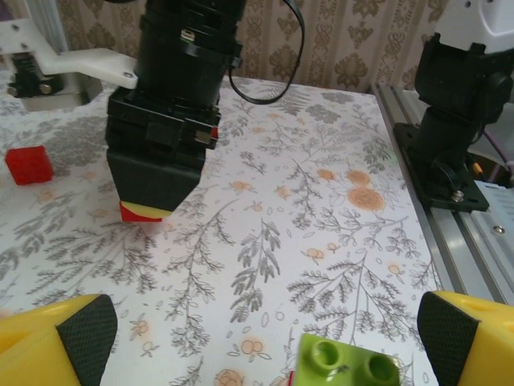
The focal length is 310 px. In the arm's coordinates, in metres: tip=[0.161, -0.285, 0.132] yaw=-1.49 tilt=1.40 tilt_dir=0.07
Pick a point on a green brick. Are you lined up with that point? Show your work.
Green brick: pixel (347, 366)
Spot straight below the gripper: below the image
Gap right in the image ~ 0.025 m
Gap up in the image ~ -0.010 m, ignoring height (the point only appears above the landing spot because of the viewpoint)
Image right, in the arm's axes = (cos(yaw), sin(yaw)) = (cos(-1.49), sin(-1.49)) = (0.081, -0.997)
Image up, in the arm's axes = (-sin(yaw), cos(yaw)) = (0.997, 0.081)
Move = gap right * image right + gap up * image up = 0.025 * (0.081, -0.997) + (-0.010) * (0.997, 0.081) = (-0.008, -0.026) m
Target = tip + move = (0.161, -0.285) + (-0.008, -0.026) = (0.153, -0.311) m
Length of the move = sqrt((-0.008)**2 + (-0.026)**2) = 0.027 m
Lined up (within 0.02 m)? 0.027 >= 0.02, so no
